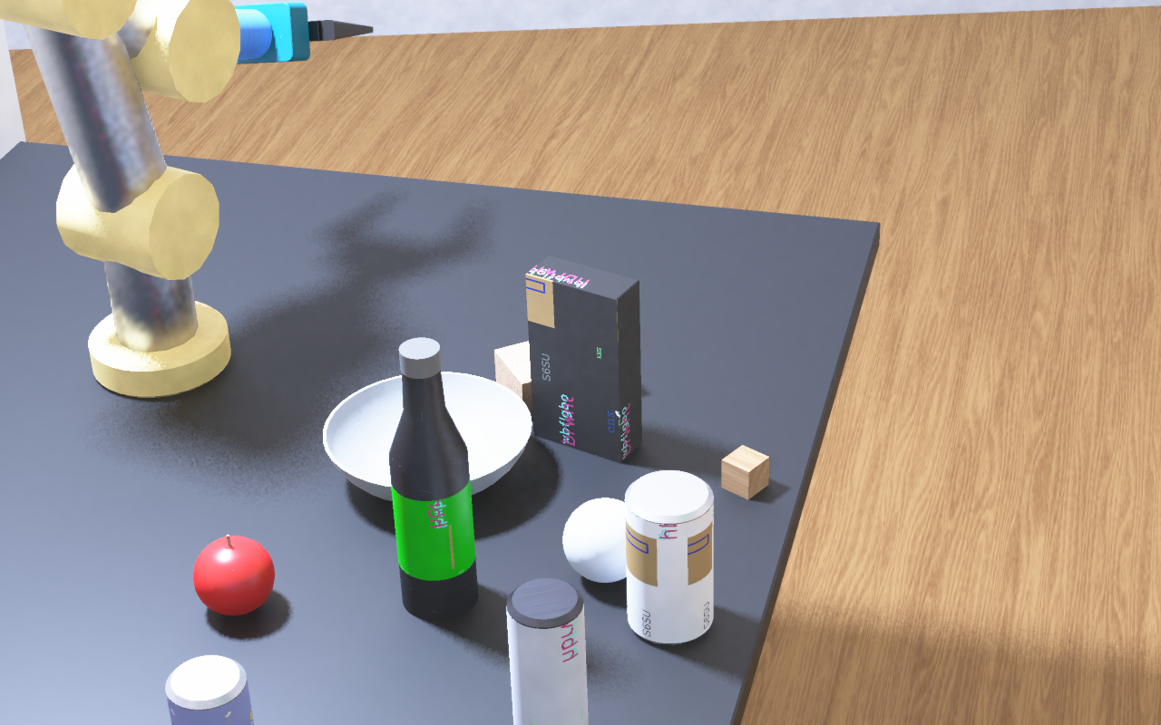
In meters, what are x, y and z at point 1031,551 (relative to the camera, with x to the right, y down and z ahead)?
(0.613, 0.257, 2.822)

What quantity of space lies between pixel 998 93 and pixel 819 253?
2.090 meters

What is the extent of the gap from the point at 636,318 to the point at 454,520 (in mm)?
271

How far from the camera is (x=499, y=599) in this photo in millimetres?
1635

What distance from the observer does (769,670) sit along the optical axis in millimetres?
2631

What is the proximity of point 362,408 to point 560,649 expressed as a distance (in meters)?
0.463

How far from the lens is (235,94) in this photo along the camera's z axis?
4.162m

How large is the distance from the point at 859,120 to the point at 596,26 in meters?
0.700

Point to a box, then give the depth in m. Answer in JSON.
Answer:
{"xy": [585, 357], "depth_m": 1.750}

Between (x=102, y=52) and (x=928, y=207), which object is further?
(x=928, y=207)

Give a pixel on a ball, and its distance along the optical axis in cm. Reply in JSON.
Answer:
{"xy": [597, 540], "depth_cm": 160.8}

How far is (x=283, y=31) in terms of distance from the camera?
1924mm

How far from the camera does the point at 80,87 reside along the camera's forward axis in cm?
172.9

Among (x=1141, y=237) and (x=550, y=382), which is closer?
(x=550, y=382)

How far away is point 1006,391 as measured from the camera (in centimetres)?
316.0

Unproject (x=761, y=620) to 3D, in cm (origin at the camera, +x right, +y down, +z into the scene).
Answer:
(14.0, 19.9, 160.4)

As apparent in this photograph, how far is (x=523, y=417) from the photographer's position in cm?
177.8

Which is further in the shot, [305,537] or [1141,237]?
[1141,237]

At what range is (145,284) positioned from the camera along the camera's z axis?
1863mm
